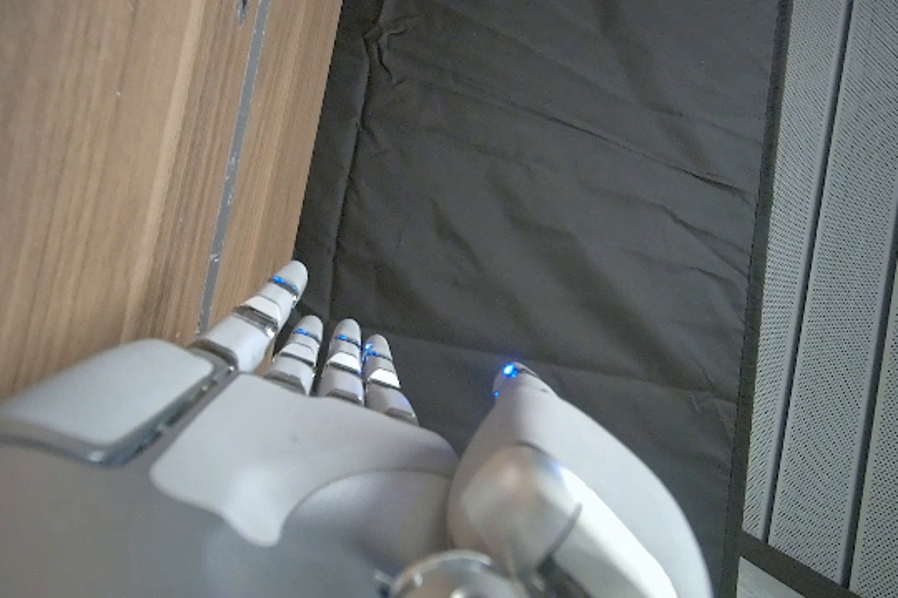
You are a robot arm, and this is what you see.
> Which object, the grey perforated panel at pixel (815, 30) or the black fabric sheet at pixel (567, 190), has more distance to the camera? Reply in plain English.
That would be the grey perforated panel.
